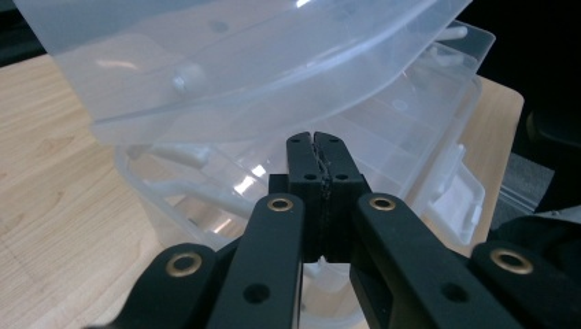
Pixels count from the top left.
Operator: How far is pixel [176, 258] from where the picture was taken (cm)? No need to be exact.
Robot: Maybe 6 centimetres.
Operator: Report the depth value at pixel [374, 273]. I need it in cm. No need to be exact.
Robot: Maybe 8 centimetres.
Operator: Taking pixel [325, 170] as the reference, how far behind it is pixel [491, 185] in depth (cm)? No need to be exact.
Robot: Roughly 26 centimetres farther from the camera.
